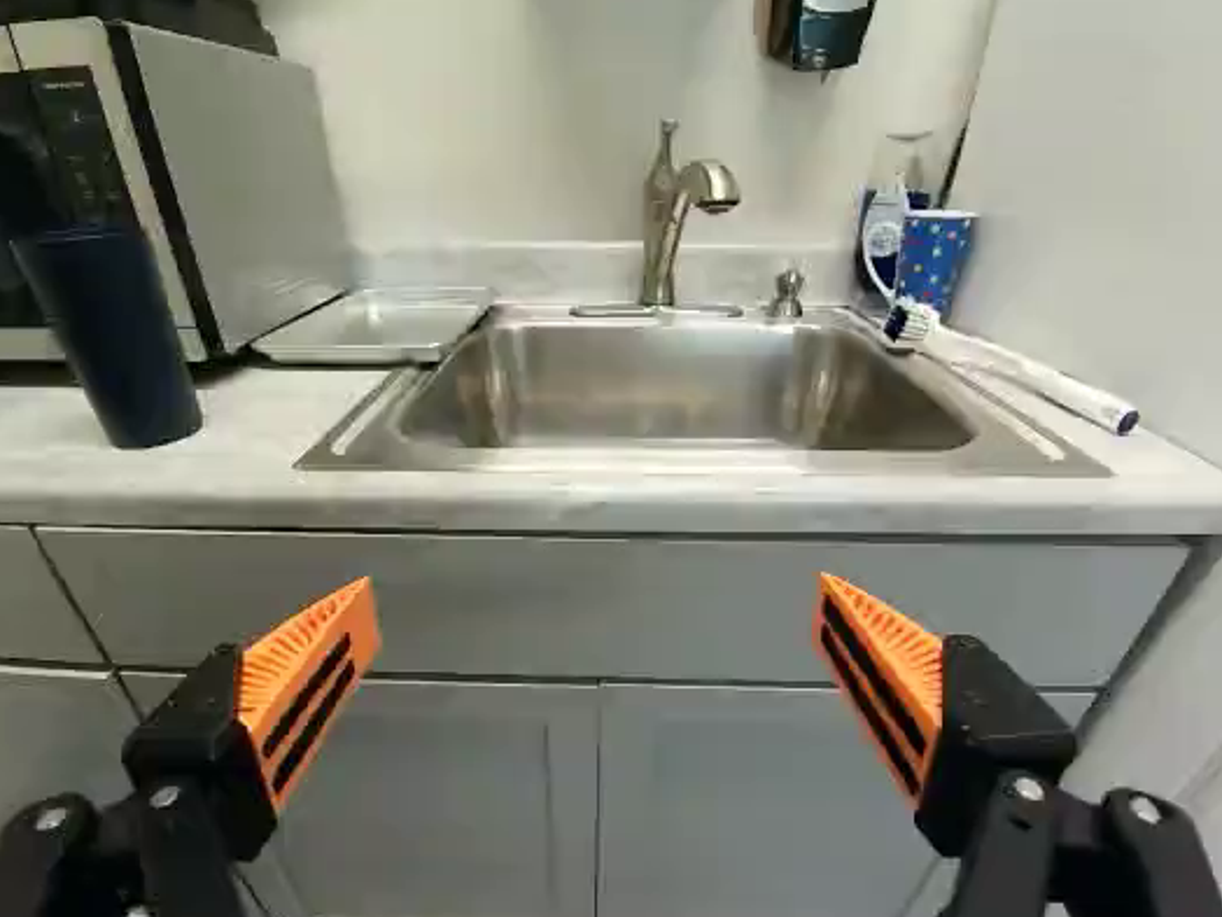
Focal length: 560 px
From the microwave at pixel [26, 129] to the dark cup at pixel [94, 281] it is 22 cm.
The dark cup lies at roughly 41 cm from the camera.
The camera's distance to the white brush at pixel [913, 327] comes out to 64 cm.
